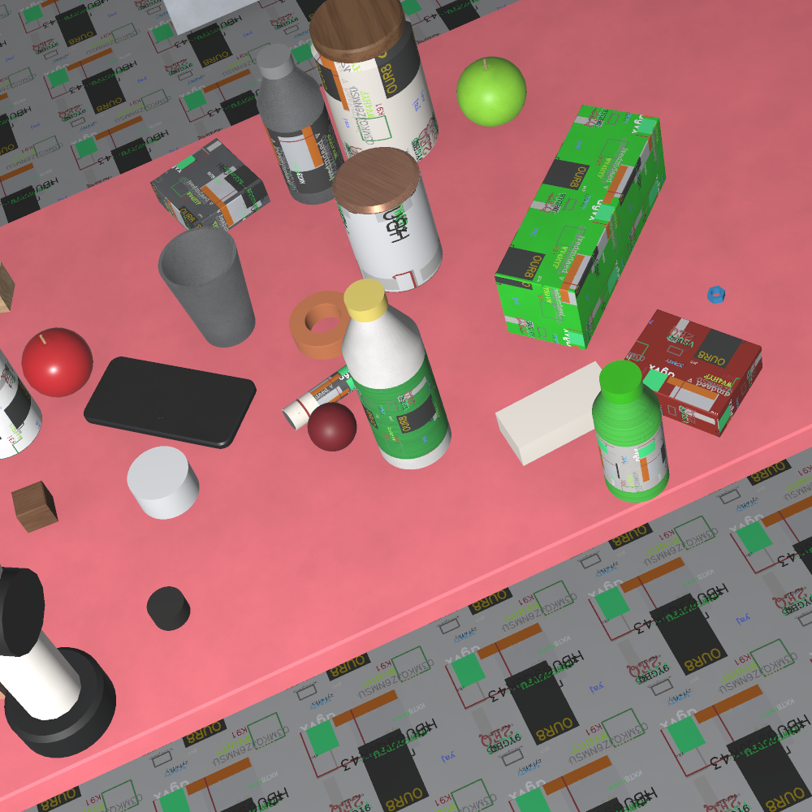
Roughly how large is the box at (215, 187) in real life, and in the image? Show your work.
Physical size ~ 8.2 cm
Edge pixels: (173, 217), (247, 166)
Apparent size = sqrt((247 - 173)**2 + (217 - 166)**2) = 90 px
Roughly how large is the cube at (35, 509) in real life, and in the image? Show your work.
Physical size ~ 3.6 cm
Edge pixels: (26, 486), (42, 527)
Apparent size = sqrt((42 - 26)**2 + (527 - 486)**2) = 44 px
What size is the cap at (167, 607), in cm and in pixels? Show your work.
Physical size ~ 3.3 cm
Edge pixels: (157, 590), (179, 626)
Apparent size = sqrt((179 - 157)**2 + (626 - 590)**2) = 42 px
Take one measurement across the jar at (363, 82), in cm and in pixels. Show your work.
Physical size ~ 8.7 cm
Edge pixels: (325, 93), (422, 67)
Apparent size = sqrt((422 - 325)**2 + (93 - 67)**2) = 100 px
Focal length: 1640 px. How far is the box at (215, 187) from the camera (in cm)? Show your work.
Distance from the camera = focal length * physical size / apparent size = 1640 * 8.2 / 90 = 149.4 cm
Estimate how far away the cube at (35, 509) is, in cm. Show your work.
Distance from the camera = focal length * physical size / apparent size = 1640 * 3.6 / 44 = 134.2 cm
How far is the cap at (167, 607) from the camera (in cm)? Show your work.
Distance from the camera = focal length * physical size / apparent size = 1640 * 3.3 / 42 = 128.9 cm
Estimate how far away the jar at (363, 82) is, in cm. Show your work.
Distance from the camera = focal length * physical size / apparent size = 1640 * 8.7 / 100 = 142.7 cm
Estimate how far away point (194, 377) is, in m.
1.397
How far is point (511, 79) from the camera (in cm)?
146.8
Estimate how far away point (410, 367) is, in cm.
121.1
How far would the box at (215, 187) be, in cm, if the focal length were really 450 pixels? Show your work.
Distance from the camera = focal length * physical size / apparent size = 450 * 8.2 / 90 = 41.0 cm
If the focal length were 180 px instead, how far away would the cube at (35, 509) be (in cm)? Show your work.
Distance from the camera = focal length * physical size / apparent size = 180 * 3.6 / 44 = 14.7 cm
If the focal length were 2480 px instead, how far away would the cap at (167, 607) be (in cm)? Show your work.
Distance from the camera = focal length * physical size / apparent size = 2480 * 3.3 / 42 = 194.9 cm
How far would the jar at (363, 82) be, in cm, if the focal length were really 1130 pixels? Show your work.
Distance from the camera = focal length * physical size / apparent size = 1130 * 8.7 / 100 = 98.3 cm
